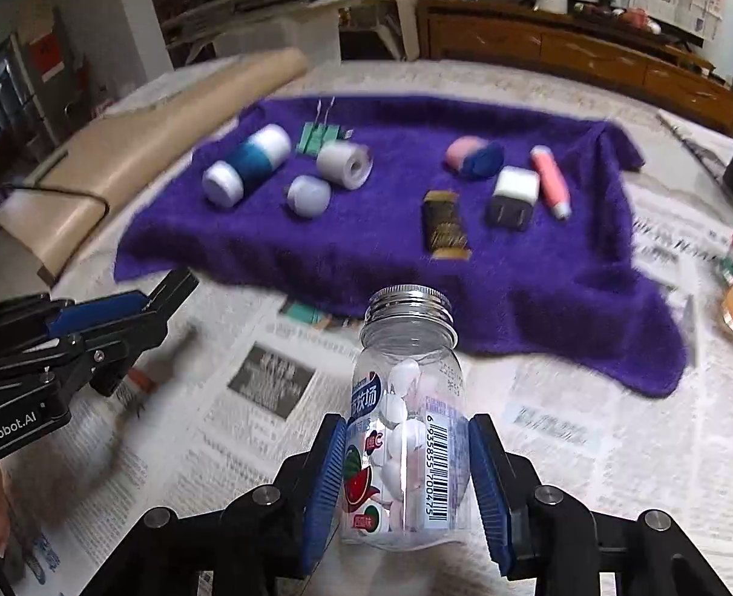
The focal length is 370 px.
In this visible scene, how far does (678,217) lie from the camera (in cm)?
21.4

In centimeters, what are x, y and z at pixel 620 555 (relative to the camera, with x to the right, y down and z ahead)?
(5.5, 5.6, 5.3)

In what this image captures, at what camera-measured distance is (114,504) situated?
14.3cm

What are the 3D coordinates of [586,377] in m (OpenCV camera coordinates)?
(0.104, 0.036, 0.152)

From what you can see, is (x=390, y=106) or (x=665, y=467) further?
(x=390, y=106)

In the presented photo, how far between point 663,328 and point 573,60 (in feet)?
6.365

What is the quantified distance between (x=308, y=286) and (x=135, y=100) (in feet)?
2.077

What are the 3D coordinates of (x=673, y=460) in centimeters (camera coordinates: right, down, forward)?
(14.0, 7.2, 11.6)

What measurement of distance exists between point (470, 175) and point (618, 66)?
73.25 inches

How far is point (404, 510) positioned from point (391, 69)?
553 mm

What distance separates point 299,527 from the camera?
6.9cm

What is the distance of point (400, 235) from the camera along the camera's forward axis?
22.2cm

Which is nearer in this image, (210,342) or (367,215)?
(210,342)

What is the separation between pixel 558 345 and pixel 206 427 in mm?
176

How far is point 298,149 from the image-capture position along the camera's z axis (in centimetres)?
31.1

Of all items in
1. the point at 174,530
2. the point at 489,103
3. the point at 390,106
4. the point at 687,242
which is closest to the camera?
the point at 174,530

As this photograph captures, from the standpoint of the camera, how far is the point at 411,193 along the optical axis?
248 mm

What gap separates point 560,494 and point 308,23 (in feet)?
5.233

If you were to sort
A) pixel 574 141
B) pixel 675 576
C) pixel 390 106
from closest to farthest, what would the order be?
pixel 675 576 → pixel 574 141 → pixel 390 106

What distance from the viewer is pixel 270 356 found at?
187 millimetres

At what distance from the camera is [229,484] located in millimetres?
147

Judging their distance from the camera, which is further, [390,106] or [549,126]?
[390,106]

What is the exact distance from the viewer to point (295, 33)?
3.800 feet
